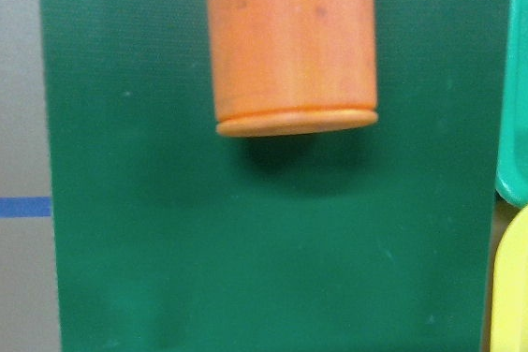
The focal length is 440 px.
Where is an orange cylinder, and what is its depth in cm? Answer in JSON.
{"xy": [293, 47], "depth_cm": 11.1}
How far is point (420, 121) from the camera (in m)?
0.145
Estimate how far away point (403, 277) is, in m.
0.152
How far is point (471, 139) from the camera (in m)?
0.146
